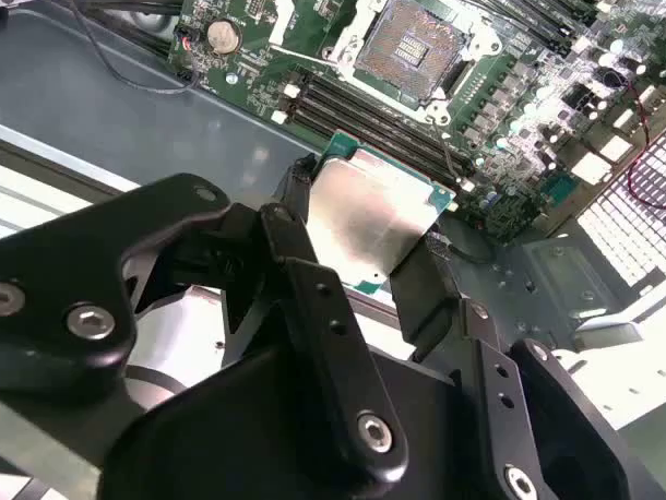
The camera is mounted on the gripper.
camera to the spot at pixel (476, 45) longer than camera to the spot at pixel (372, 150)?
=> Yes
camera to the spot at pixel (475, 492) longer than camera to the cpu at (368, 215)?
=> No
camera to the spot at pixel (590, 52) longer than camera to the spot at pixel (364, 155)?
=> Yes
